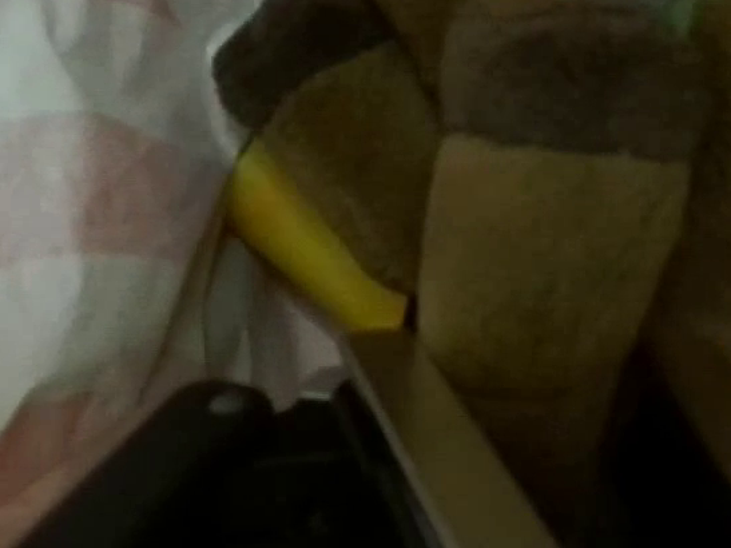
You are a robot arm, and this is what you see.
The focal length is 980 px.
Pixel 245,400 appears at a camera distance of 11.9 cm.
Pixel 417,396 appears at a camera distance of 11.3 cm.
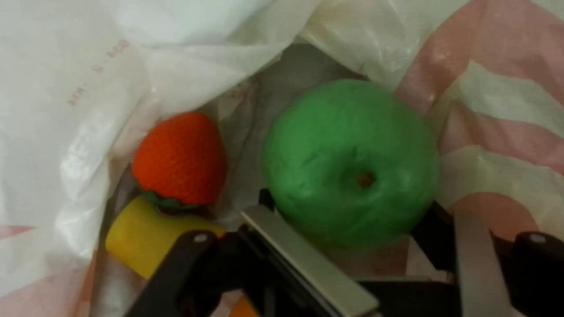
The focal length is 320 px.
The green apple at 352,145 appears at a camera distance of 11.8 cm.
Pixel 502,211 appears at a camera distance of 16.2 cm.
